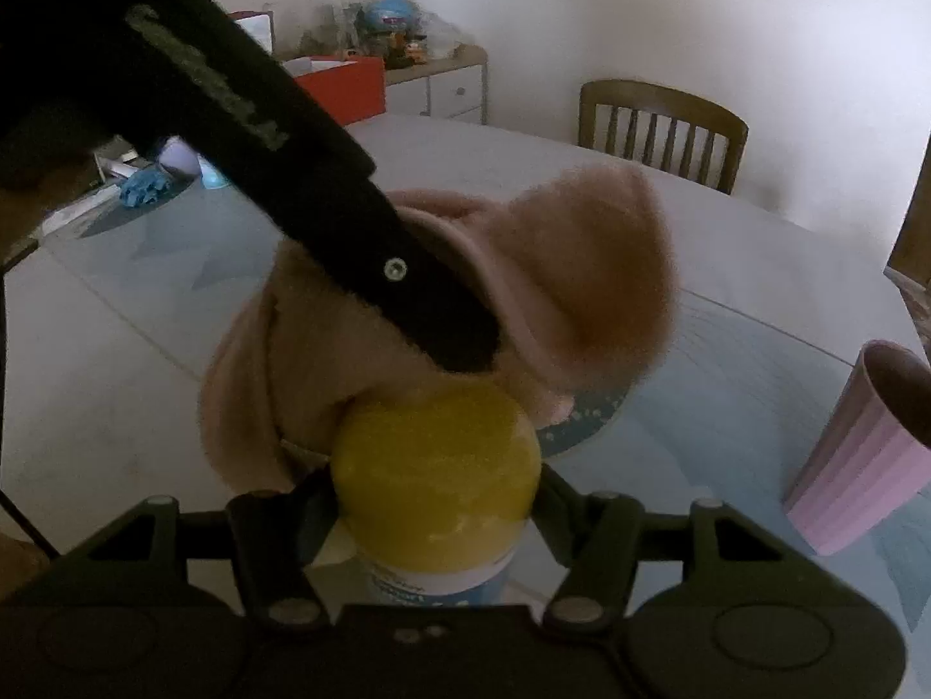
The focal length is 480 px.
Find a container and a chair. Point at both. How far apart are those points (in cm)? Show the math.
Container: pixel (434, 482), depth ~ 10.5 cm
Chair: pixel (660, 126), depth ~ 106.5 cm
Difference across the image ~ 88.4 cm
Depth difference = 106.5 - 10.5 = 96.0 cm
Distance = sqrt(difference across the image**2 + depth difference**2) = sqrt(88.4**2 + 96.0**2) = 130.5 cm
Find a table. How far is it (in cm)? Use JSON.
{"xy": [125, 372], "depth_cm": 30.4}
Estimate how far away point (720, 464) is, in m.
0.240
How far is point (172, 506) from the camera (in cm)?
8.0
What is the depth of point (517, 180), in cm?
53.2
